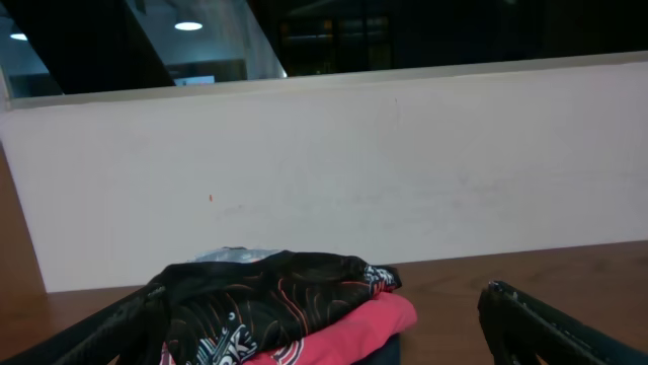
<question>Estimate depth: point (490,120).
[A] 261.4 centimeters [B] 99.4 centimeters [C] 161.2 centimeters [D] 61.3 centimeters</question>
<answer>D</answer>
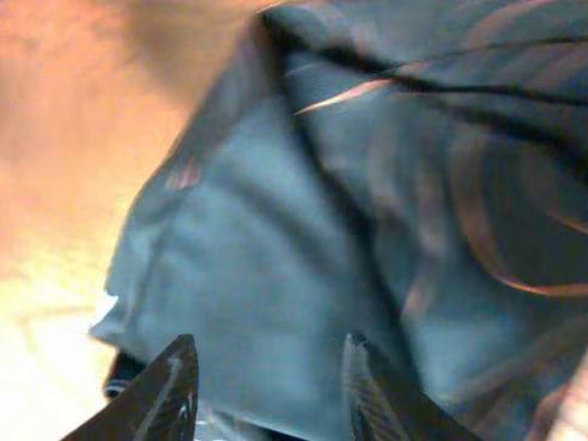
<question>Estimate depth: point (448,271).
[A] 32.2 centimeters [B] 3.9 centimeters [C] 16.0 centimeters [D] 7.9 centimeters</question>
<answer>C</answer>
